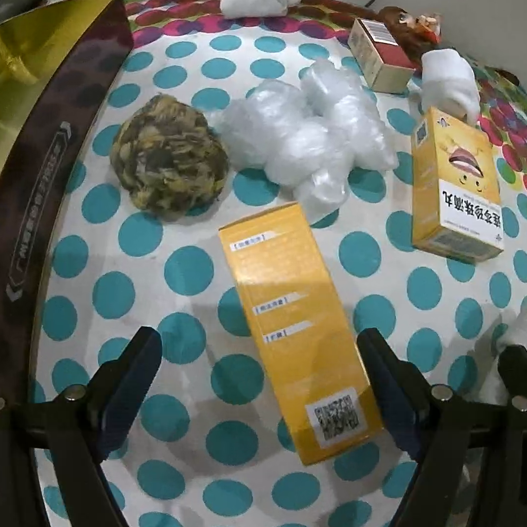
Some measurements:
Q1. Give your best guess for how wide the long yellow box at pixel (293, 315) is.
A1. I'd put it at 3 cm.

Q2. Determine whether the small red-topped box at pixel (379, 54) or the camouflage ball is closer to the camera.
A2. The nearer one is the camouflage ball.

Q3. I want to know how far the long yellow box at pixel (293, 315) is from the camera.
A3. It's roughly 9 cm from the lens.

